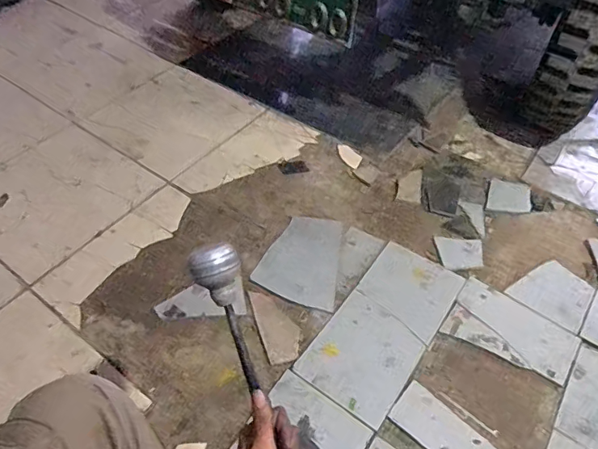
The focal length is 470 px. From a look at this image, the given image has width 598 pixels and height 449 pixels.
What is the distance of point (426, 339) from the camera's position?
3.059ft

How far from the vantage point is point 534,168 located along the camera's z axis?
124.3 centimetres

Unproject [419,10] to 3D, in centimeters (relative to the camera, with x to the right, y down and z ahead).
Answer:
(37.1, -65.9, 143.5)

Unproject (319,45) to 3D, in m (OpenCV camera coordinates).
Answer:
(0.067, -0.582, 1.520)

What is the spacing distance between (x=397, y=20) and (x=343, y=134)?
18.60 inches

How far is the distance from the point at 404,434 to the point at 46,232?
859mm

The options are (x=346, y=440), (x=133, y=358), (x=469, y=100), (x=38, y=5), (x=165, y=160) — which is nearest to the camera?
(x=346, y=440)

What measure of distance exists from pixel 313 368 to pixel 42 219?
0.712 metres

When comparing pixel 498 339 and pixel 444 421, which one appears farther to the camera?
pixel 498 339

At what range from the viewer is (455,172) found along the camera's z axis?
1231mm

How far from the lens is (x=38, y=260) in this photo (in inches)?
38.94

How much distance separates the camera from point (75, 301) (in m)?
0.944

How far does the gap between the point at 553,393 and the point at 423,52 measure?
1.070 metres

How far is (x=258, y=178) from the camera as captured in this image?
1.204 m

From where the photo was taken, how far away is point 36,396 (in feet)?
1.401

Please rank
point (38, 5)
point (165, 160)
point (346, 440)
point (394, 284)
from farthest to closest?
1. point (38, 5)
2. point (165, 160)
3. point (394, 284)
4. point (346, 440)

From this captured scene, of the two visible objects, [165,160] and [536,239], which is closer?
[536,239]

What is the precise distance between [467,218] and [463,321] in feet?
0.935

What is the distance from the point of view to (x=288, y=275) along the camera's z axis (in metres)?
1.019

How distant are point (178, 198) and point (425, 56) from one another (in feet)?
3.009

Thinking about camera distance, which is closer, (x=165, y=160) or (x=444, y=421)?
(x=444, y=421)

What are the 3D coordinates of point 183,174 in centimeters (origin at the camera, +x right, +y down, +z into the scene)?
(-29.7, -12.8, 120.3)

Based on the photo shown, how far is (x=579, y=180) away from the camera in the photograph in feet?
3.989
